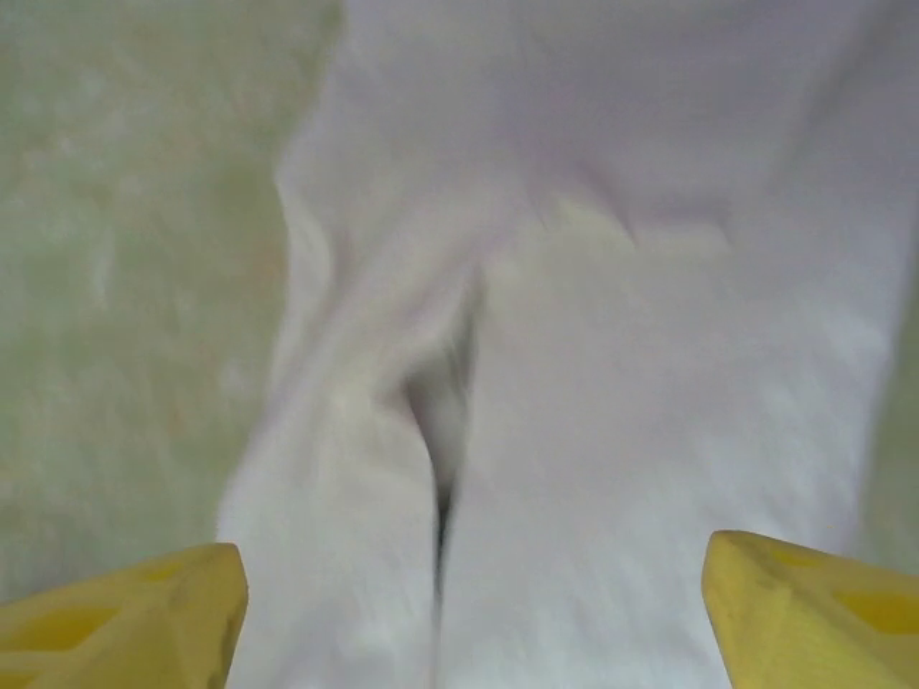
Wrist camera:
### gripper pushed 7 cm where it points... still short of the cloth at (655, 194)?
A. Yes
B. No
A

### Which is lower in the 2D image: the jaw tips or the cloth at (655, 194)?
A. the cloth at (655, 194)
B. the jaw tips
B

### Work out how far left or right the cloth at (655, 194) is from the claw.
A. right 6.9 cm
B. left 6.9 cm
A

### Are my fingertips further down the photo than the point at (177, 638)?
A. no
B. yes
A

